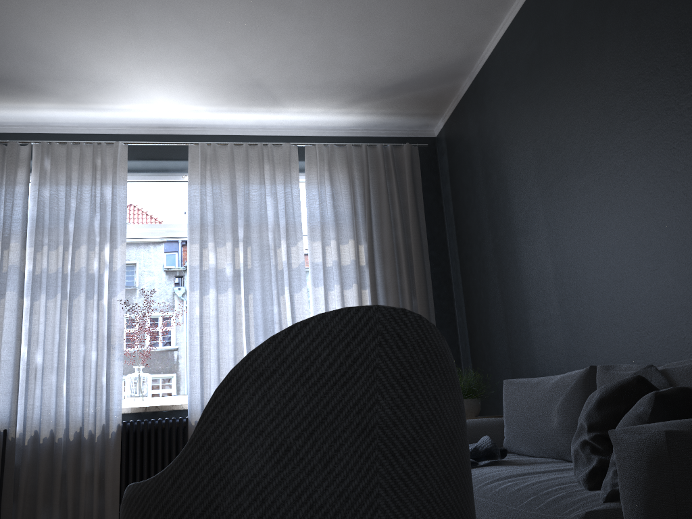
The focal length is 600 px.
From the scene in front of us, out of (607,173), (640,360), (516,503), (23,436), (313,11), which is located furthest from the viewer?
(23,436)

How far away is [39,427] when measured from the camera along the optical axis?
154 inches

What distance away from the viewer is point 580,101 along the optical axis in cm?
297

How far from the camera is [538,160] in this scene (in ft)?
11.1

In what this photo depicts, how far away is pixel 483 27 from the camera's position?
3805mm

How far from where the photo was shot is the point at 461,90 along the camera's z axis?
451cm

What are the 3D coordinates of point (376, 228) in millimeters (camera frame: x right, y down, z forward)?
(234, -314, 4668)

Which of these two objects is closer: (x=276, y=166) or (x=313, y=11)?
(x=313, y=11)

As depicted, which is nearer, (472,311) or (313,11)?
(313,11)

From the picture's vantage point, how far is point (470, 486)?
40.8 inches

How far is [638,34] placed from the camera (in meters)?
2.53

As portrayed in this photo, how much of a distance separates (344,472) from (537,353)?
2.86 metres

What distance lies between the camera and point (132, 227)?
4.73 m

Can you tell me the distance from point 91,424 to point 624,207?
11.4 ft

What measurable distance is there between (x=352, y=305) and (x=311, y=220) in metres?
0.72

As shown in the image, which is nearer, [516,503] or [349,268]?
[516,503]

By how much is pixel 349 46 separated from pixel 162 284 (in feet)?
7.47

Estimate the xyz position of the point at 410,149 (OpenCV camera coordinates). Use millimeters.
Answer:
(520, -962, 4827)

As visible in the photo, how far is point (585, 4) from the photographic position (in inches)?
114

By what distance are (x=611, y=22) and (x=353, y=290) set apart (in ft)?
8.16

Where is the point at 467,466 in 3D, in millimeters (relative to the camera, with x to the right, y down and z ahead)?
(208, 339, 1028)

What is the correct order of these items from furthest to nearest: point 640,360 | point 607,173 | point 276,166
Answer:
1. point 276,166
2. point 607,173
3. point 640,360

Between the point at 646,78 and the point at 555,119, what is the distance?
2.38ft
